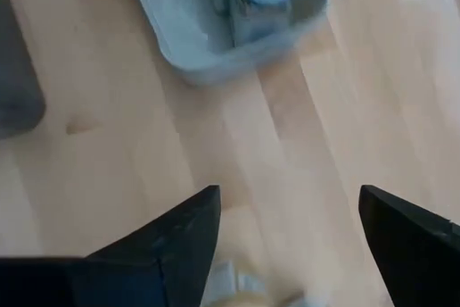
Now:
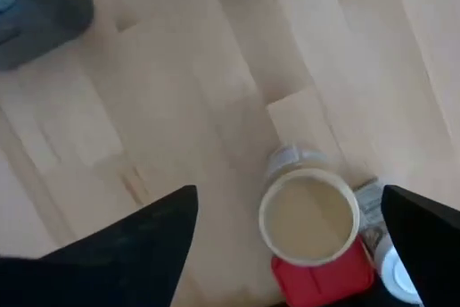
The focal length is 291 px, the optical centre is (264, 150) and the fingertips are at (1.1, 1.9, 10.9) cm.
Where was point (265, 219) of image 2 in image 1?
out of view
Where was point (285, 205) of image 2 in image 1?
out of view
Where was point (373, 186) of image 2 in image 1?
[299, 305]
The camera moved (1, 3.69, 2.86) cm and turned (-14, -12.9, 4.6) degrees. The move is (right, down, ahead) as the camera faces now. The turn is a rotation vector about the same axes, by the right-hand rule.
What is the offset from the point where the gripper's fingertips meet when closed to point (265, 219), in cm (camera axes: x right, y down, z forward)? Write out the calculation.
Match in image 1: out of view, so can't triangulate
Depth: about 16.6 cm
Right of the camera = (x - centre x) * depth / focal length = (265 - 264) * 16.6 / 291 = 0.1 cm
Down from the camera = (y - centre y) * depth / focal length = (219 - 150) * 16.6 / 291 = 3.9 cm
Offset = (right, down, depth) - fingertips = (0.1, 3.9, 16.6) - (1.1, 1.9, 10.9) = (-1.0, 2.0, 5.7) cm
If I closed now, would that point be between the fingertips? no
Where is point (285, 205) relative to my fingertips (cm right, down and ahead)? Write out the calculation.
Match in image 1: out of view, so can't triangulate
Depth: about 16.3 cm
Right of the camera = (x - centre x) * depth / focal length = (285 - 264) * 16.3 / 291 = 1.2 cm
Down from the camera = (y - centre y) * depth / focal length = (205 - 150) * 16.3 / 291 = 3.1 cm
Offset = (right, down, depth) - fingertips = (1.2, 3.1, 16.3) - (1.1, 1.9, 10.9) = (0.1, 1.2, 5.4) cm
If I closed now, would that point be between the fingertips? no
